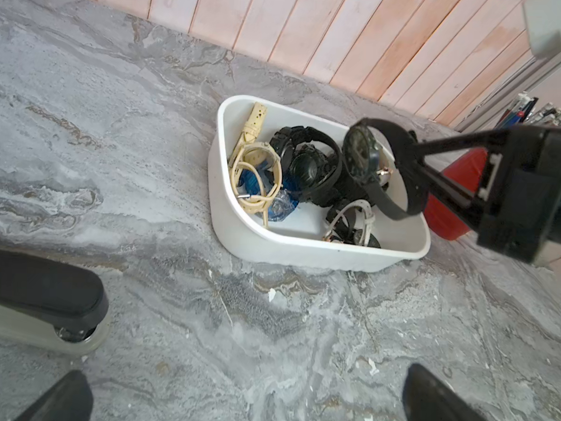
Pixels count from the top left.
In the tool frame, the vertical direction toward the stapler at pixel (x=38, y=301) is down.
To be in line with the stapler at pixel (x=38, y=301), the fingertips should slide 11 centimetres left.
